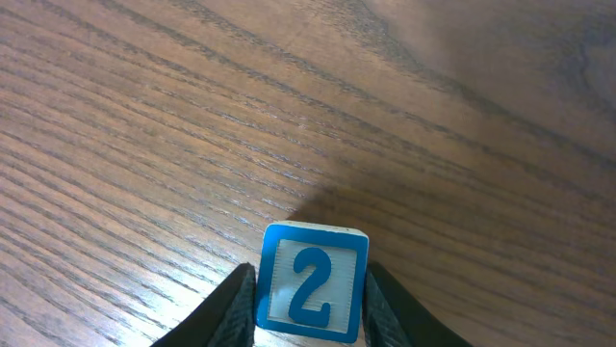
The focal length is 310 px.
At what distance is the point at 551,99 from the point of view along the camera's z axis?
115 mm

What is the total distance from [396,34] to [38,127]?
0.510 feet

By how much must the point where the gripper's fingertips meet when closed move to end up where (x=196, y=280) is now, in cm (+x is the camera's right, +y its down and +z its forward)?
(-4.1, 0.6, 2.4)

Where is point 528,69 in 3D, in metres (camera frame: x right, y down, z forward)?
(0.085, -0.039, 0.118)

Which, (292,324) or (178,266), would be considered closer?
(292,324)

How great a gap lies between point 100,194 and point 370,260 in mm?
110

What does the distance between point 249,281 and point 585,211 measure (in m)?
0.118

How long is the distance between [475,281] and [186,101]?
130 millimetres

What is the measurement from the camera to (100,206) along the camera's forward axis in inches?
4.94

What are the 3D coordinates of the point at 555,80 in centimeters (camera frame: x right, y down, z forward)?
(9.4, -3.4, 11.6)

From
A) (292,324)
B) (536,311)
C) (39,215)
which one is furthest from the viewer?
(39,215)

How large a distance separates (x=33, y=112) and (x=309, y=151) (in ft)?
0.398

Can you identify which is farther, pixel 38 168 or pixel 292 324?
pixel 38 168

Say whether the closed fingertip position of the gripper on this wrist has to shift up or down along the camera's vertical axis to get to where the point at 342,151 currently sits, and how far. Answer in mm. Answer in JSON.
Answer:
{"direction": "up", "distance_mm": 43}

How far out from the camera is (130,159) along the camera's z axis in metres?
0.127

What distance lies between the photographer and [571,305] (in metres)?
0.106

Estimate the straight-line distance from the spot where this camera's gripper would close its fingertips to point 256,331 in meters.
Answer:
0.035

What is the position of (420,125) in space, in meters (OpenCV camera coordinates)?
(0.044, -0.018, 0.119)

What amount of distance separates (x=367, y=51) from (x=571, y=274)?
10.9cm

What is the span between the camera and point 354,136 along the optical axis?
0.120 m

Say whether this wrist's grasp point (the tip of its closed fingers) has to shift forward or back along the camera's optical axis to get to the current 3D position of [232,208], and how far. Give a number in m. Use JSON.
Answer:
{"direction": "forward", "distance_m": 0.026}

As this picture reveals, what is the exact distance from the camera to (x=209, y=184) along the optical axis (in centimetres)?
12.3

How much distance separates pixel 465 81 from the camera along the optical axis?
119 mm

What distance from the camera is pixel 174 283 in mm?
119

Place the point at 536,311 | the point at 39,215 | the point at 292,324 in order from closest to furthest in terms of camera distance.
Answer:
1. the point at 292,324
2. the point at 536,311
3. the point at 39,215

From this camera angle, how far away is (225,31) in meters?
0.131
